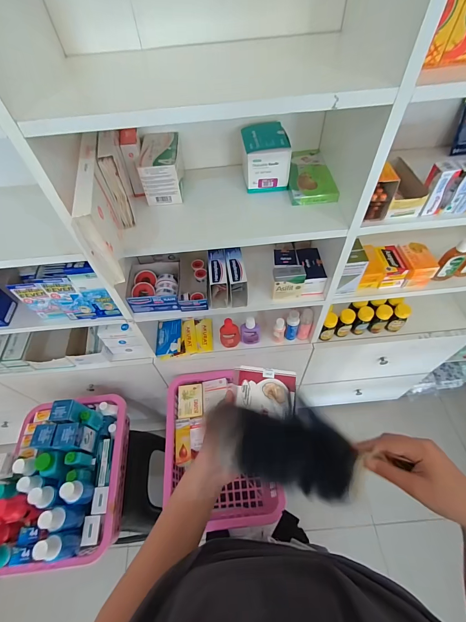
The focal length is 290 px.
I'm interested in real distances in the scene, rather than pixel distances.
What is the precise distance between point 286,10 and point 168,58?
21.4 cm

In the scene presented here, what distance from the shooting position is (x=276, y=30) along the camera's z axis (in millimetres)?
500

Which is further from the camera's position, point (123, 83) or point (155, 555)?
point (123, 83)

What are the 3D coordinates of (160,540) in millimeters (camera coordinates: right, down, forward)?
(-86, 273, 347)

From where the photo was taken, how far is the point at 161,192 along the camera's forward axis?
579 mm

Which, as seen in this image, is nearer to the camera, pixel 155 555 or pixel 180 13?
pixel 155 555

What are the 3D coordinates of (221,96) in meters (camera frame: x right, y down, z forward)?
(-0.024, -0.426, 0.578)

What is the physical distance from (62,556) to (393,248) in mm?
1099

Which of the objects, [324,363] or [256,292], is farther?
[324,363]

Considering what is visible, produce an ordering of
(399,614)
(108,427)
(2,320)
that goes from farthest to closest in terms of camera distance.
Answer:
(108,427)
(2,320)
(399,614)

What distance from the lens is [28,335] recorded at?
888mm

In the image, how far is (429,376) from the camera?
4.337 ft

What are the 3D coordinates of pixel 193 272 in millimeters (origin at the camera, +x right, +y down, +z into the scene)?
(-104, -102, 768)

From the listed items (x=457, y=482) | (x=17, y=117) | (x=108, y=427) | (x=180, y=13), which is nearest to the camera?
(x=457, y=482)

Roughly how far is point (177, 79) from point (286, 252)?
0.42 metres

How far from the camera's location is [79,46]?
0.49m

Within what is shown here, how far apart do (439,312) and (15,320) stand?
4.162 ft

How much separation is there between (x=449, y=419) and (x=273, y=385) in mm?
1439

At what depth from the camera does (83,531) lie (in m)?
0.73

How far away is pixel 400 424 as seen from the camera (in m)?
1.35

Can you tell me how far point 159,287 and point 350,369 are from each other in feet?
2.53

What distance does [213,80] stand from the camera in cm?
56.1

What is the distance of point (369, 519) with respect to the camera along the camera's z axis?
3.726ft
